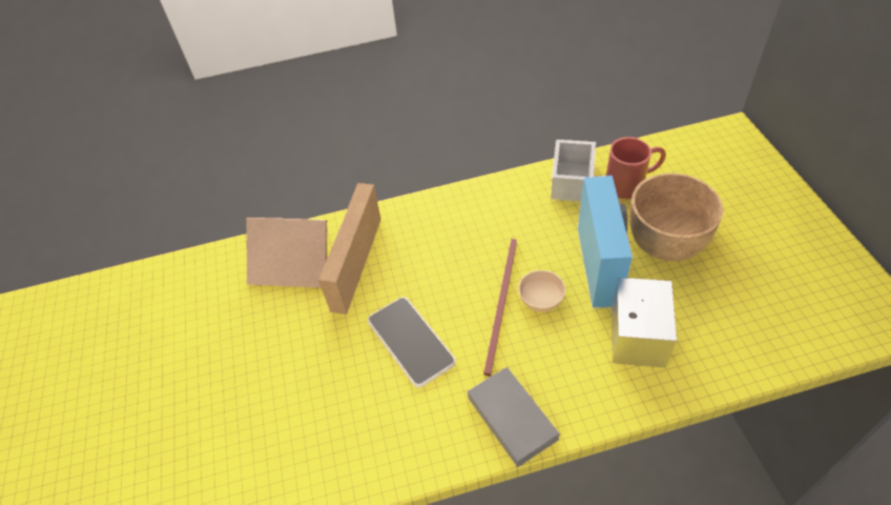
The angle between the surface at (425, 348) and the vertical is 90°.
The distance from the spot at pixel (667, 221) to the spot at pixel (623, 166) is 115 mm.
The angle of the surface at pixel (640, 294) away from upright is 89°.
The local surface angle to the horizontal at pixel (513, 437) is 0°.
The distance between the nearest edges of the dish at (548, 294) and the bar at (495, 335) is 19 mm.
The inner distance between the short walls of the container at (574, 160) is 80 mm.
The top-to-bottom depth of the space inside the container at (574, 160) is 46 mm.
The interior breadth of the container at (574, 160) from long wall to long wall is 54 mm.
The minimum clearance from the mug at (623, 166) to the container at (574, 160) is 22 mm.
